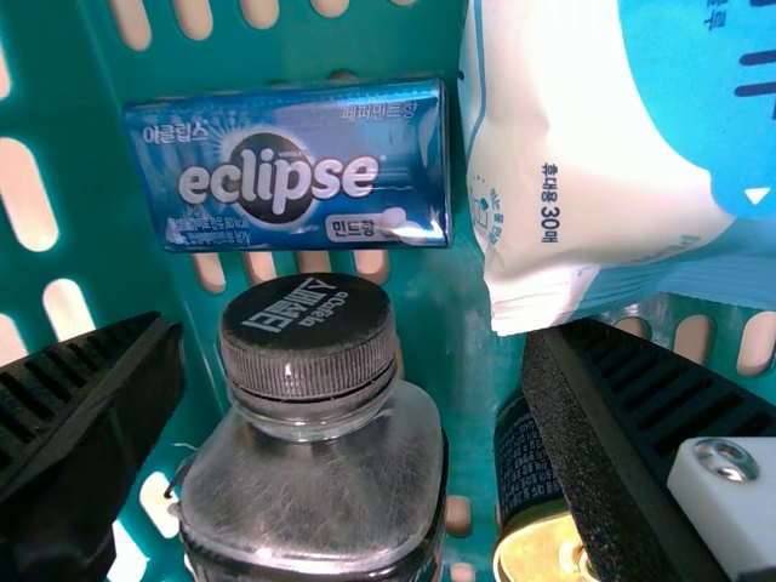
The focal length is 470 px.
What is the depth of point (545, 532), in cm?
10.9
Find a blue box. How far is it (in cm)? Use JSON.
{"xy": [330, 166], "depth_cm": 10.7}
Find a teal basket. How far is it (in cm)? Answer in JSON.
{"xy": [74, 72], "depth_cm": 11.9}
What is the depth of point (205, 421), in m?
0.168
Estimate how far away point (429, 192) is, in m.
0.106
